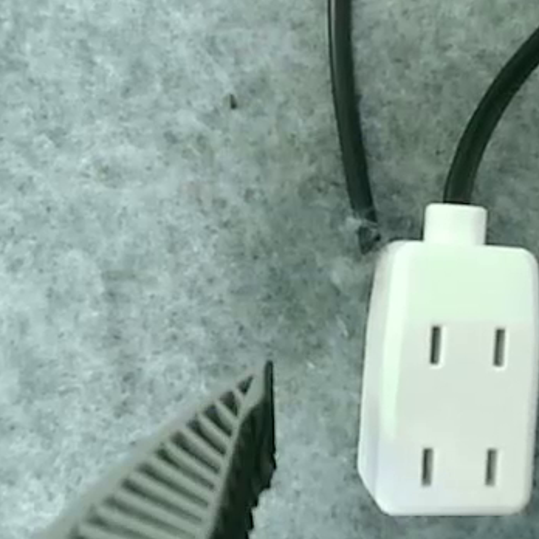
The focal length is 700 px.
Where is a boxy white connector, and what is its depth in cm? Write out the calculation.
Pixel: (454, 322)
Opposite edges: (442, 513), (461, 205)
Size in the image = √((461 − 442)² + (513 − 205)²) = 309 px
Real size ≈ 5.5 cm
Depth = focal length × real size / size in the image = 700 × 5.5 / 309 = 12.5 cm
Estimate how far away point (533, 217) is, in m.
0.141
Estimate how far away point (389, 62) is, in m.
0.134
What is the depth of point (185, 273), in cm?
13.8
